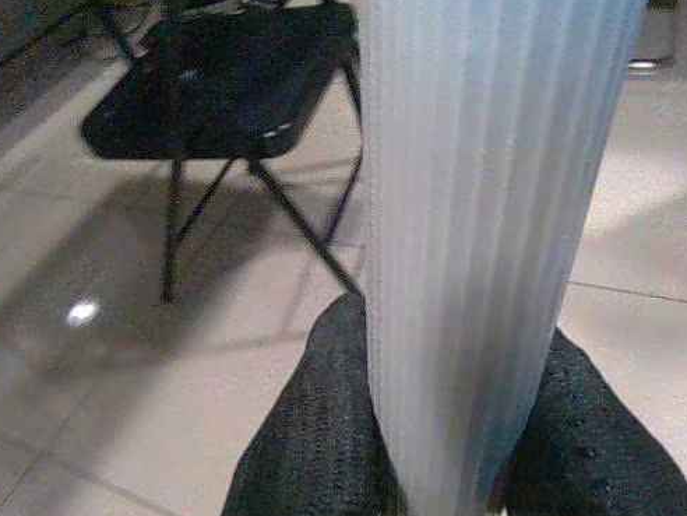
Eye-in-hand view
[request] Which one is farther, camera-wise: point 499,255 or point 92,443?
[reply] point 92,443
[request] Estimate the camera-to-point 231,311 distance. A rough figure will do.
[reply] 1.00 m
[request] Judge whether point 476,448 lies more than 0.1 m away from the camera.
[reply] no
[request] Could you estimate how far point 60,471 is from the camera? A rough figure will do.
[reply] 0.89 m
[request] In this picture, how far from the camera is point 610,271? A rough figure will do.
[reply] 0.85 m
